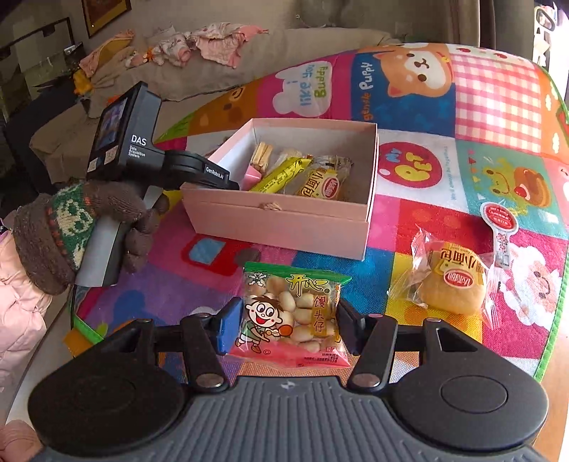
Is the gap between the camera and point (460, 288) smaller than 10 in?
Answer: Yes.
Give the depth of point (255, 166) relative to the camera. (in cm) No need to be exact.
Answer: The camera is 35 cm from point (255, 166).
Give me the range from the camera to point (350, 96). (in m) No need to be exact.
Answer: Roughly 0.44 m from the viewpoint.
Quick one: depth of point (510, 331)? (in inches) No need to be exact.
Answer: Point (510, 331) sits about 7 in away.
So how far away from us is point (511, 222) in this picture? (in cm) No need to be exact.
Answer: Estimated at 25 cm.
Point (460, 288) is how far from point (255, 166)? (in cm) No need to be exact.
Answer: The distance is about 29 cm.
